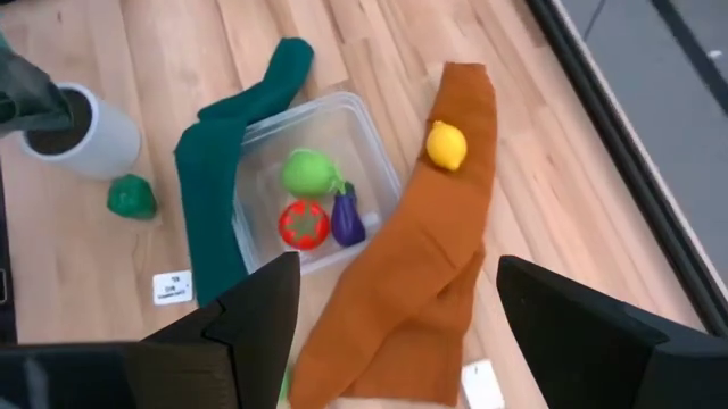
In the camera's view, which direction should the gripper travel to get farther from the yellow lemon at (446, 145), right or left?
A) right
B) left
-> B)
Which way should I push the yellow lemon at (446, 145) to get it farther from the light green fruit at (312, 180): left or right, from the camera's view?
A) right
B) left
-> A)
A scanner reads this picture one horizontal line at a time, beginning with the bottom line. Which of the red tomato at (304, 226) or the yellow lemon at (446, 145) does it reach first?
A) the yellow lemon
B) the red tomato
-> B)
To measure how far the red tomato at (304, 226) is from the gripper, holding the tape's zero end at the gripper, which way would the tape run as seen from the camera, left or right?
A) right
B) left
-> B)
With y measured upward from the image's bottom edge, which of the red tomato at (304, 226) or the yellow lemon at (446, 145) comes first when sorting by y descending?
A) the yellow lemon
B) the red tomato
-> A)
